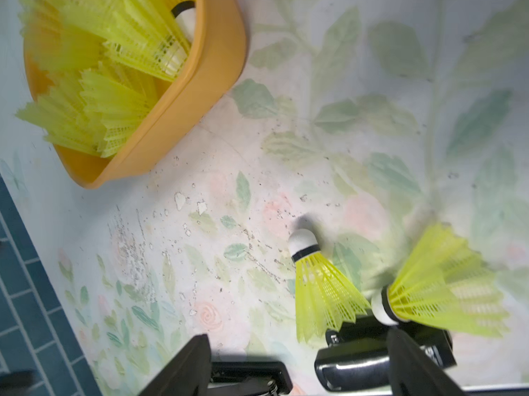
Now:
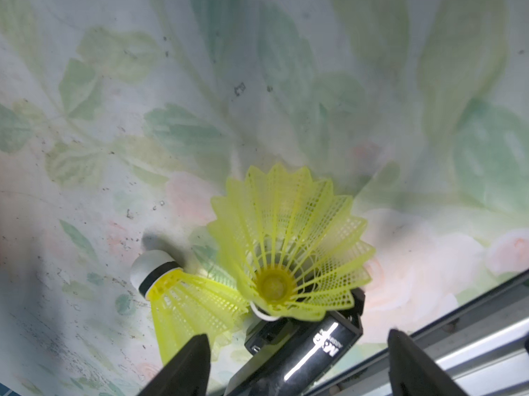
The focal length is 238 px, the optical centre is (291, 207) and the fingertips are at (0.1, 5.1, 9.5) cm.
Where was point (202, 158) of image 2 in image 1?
[393, 196]
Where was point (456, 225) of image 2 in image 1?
out of view
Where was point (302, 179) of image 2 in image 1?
[458, 245]
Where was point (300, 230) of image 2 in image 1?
[439, 275]
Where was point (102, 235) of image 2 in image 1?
[266, 198]
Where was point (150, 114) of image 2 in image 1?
[377, 154]
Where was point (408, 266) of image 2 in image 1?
[498, 337]
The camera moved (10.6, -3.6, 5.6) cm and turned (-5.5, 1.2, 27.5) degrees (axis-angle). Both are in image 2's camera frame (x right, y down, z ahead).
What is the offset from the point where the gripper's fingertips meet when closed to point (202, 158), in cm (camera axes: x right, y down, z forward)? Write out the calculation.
Match in image 1: (393, 196)
Lens distortion: small
Corrected for the turn = (393, 196) rotated by (5.5, -1.2, -27.5) degrees = (367, 129)
Shift in x = 367 - 202 = 165 px
Pixels from centre = 367 - 291 = 76 px
Depth = (focal length * move right - pixels from centre * move ahead) / shift = (238 * 10.6 - 76 * 5.6) / 165 = (2522.8 - 425.6) / 165 = 2097.2 / 165 = 12.7 cm
Right of the camera: about -4.8 cm
Down from the camera: about -2.4 cm
Offset = (right, down, depth) - fingertips = (-4.8, -2.4, 12.7) - (0.1, 5.1, 9.5) = (-4.9, -7.5, 3.2) cm
Between the fingers? no
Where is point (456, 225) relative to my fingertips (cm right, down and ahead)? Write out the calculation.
Match in image 1: out of view, so can't triangulate
Estimated depth: about 11.1 cm
Right of the camera = (x - centre x) * depth / focal length = (456 - 291) * 11.1 / 238 = 7.7 cm
Down from the camera = (y - centre y) * depth / focal length = (225 - 207) * 11.1 / 238 = 0.8 cm
Offset = (right, down, depth) - fingertips = (7.7, 0.8, 11.1) - (0.1, 5.1, 9.5) = (7.6, -4.3, 1.6) cm
Between the fingers? no
